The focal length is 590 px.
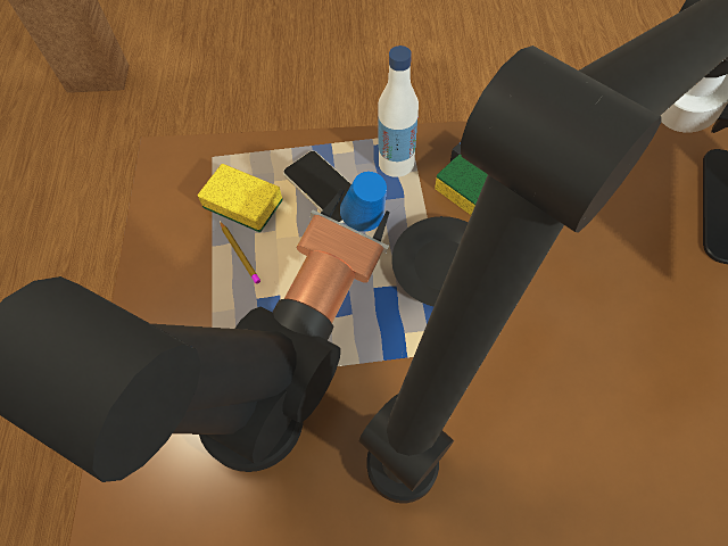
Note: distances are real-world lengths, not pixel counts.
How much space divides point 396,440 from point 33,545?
1421mm

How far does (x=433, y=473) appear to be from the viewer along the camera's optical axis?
0.722 meters

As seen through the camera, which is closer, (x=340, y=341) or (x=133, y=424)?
(x=133, y=424)

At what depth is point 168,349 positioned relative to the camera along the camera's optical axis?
38.9 centimetres

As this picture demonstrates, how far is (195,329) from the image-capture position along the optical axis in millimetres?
520

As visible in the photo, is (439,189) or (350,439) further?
(439,189)

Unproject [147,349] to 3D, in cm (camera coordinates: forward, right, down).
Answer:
(38.1, -14.1, 5.0)

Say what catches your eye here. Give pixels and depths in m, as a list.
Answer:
- cup (364, 201): 0.786 m
- phone (317, 181): 0.968 m
- sponge (240, 197): 0.924 m

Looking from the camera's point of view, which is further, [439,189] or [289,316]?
[439,189]

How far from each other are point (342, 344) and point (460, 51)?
1852 mm

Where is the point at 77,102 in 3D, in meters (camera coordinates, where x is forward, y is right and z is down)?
(2.277, -1.109, -0.659)

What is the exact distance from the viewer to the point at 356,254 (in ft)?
2.566

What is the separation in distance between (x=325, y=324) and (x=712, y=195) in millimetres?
663

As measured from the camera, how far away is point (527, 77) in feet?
0.947

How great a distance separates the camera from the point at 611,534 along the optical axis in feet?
2.352

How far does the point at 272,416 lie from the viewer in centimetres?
66.7

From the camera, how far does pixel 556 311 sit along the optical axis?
85.8cm

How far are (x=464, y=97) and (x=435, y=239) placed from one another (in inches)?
58.46
